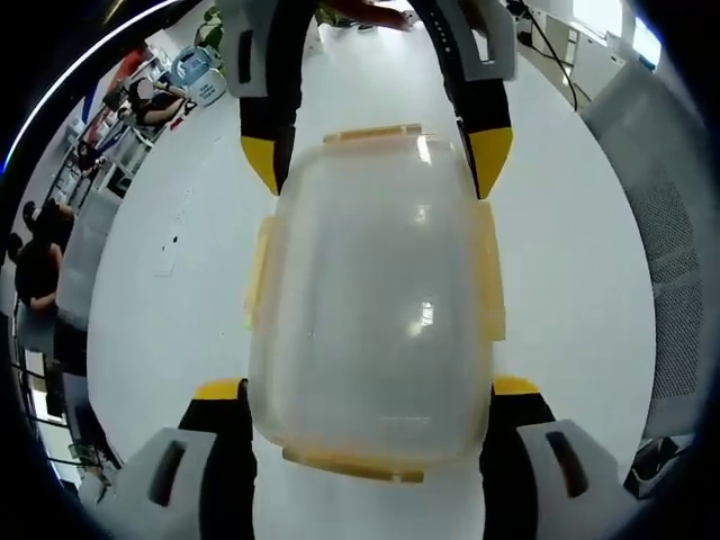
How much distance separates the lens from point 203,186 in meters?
0.281

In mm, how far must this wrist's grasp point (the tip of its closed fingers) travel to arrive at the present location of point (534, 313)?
129

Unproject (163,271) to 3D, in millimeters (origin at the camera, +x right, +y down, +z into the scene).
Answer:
(-284, 2, 247)

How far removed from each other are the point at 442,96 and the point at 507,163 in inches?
5.33

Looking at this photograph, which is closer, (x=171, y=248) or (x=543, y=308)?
(x=543, y=308)

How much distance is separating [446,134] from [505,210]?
0.341 feet

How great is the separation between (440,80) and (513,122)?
12.8cm

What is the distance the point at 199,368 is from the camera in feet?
0.608

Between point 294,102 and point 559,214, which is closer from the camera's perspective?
point 294,102

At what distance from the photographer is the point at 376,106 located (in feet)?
0.809

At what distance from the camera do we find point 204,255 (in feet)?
0.751

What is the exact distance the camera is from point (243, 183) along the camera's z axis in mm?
251

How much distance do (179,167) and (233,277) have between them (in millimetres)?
362

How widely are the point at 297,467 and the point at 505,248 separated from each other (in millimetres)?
240

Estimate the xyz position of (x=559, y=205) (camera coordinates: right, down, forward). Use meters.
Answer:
(0.178, -0.059, 0.158)

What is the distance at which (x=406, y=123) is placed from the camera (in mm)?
224

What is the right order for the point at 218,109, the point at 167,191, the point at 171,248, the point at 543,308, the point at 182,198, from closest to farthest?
the point at 543,308 < the point at 171,248 < the point at 182,198 < the point at 167,191 < the point at 218,109

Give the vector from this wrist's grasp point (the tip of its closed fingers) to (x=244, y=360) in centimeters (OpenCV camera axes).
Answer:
(-10.2, 2.8, 5.3)

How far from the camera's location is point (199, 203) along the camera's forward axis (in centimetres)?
26.8

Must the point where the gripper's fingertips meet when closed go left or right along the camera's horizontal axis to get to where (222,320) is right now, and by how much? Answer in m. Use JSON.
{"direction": "left", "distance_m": 0.134}

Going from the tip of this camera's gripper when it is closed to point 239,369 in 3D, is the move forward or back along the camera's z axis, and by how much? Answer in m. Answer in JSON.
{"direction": "forward", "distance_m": 0.051}

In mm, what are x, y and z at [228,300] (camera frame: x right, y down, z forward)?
(-130, 29, 200)

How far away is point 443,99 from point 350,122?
122mm

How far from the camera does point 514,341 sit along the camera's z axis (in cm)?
13.8

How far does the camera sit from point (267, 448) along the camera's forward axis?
0.482 ft

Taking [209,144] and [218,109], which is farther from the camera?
[218,109]

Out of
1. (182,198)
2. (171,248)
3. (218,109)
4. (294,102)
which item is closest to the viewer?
(294,102)
